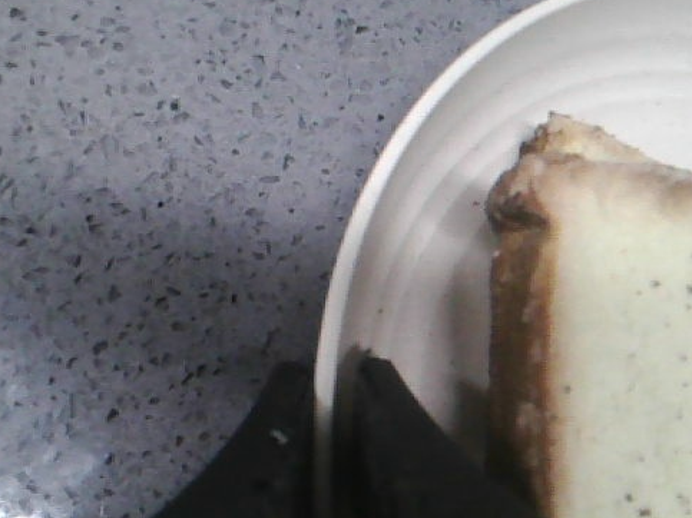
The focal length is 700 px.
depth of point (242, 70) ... 0.152 m
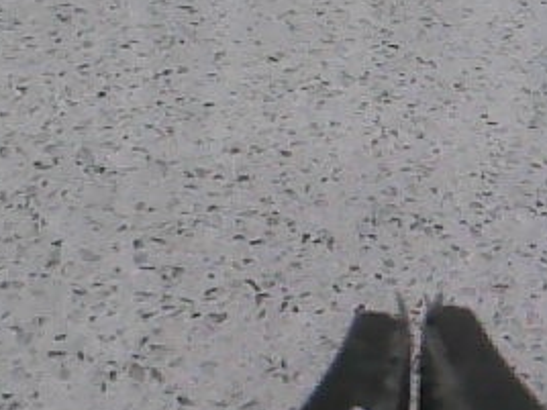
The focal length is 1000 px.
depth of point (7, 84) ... 0.236 m
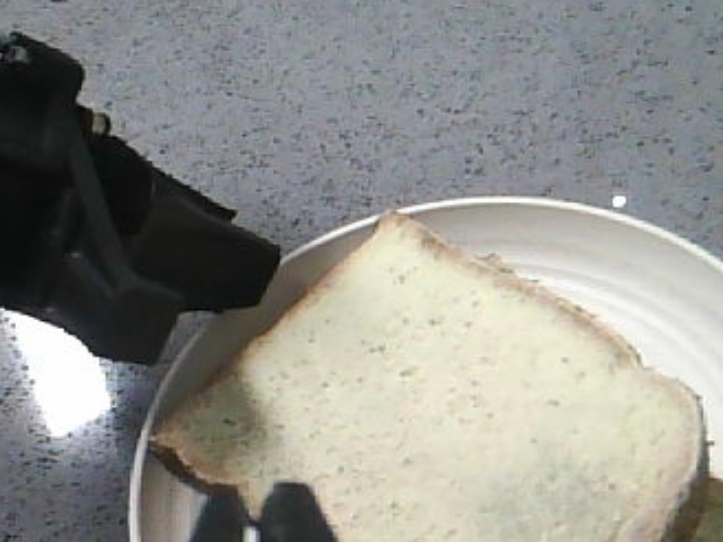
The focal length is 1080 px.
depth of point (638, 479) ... 0.264 m
